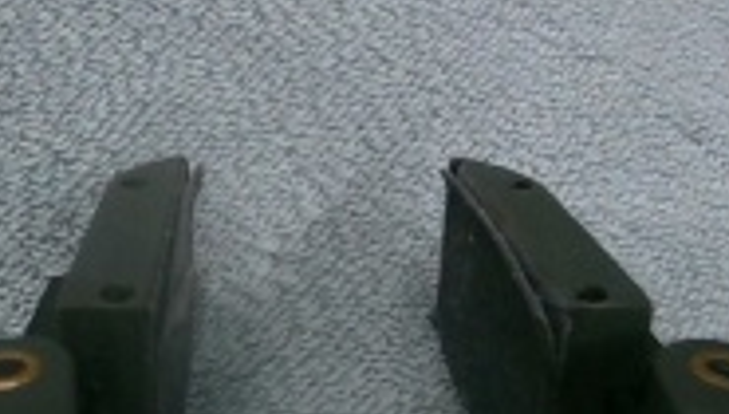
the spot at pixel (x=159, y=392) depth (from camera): 7 cm
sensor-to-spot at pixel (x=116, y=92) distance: 11 cm
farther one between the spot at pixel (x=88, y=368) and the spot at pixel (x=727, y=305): The spot at pixel (x=727, y=305)
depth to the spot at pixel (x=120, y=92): 11 cm
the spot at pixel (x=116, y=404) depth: 7 cm
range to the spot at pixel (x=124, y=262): 8 cm
